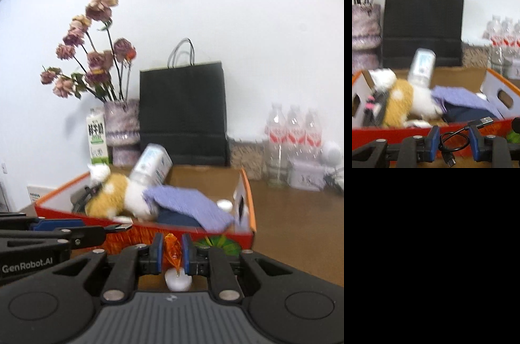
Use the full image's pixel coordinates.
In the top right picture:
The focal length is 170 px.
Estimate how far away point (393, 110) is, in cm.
25.8
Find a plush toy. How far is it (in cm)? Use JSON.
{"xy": [402, 105], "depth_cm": 27.3}
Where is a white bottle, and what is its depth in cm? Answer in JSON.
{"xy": [422, 67], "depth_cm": 32.7}
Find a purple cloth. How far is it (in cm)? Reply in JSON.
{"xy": [462, 98], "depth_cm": 32.1}
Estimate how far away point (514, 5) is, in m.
0.635
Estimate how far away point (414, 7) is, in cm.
47.4
